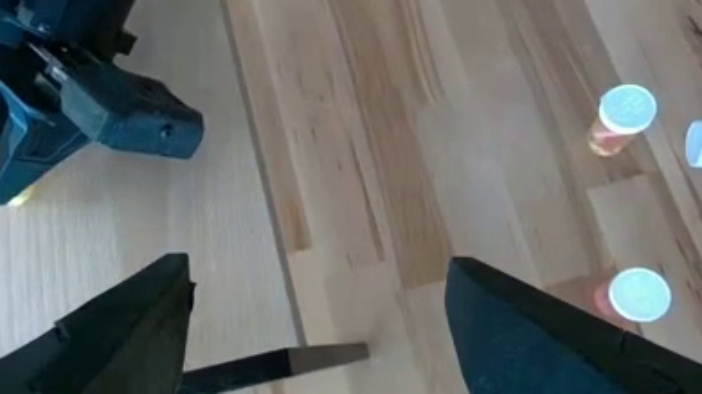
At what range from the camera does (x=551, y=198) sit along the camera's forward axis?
38.7 cm

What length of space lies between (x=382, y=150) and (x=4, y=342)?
264 mm

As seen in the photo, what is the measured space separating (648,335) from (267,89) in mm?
298

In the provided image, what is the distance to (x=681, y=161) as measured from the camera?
14.85 inches

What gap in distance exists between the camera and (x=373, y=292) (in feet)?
1.30

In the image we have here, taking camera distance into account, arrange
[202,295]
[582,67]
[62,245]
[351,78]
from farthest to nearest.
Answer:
[351,78], [582,67], [62,245], [202,295]

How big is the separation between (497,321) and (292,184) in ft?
1.11

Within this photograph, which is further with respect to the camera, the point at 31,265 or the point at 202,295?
the point at 31,265

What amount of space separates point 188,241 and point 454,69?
0.24m

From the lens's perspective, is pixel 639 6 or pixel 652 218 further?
pixel 639 6

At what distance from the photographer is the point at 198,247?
0.27 m

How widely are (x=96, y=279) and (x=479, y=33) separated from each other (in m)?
0.30

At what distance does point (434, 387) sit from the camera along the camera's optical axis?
1.235 feet

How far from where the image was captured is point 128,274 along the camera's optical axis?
0.897 ft

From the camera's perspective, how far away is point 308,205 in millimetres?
418

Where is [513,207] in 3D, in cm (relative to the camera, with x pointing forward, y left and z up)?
(39.0, -10.3, -0.7)

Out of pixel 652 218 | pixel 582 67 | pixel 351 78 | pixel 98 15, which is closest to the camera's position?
pixel 98 15

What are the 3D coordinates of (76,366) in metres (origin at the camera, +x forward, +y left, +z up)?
(0.061, 0.030, -0.019)

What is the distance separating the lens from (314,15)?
449 millimetres

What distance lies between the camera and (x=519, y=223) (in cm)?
38.7

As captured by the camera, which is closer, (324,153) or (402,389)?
(402,389)

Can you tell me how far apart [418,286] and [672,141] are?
0.18 meters

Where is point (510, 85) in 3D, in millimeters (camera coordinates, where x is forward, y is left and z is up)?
(408, -106, 76)
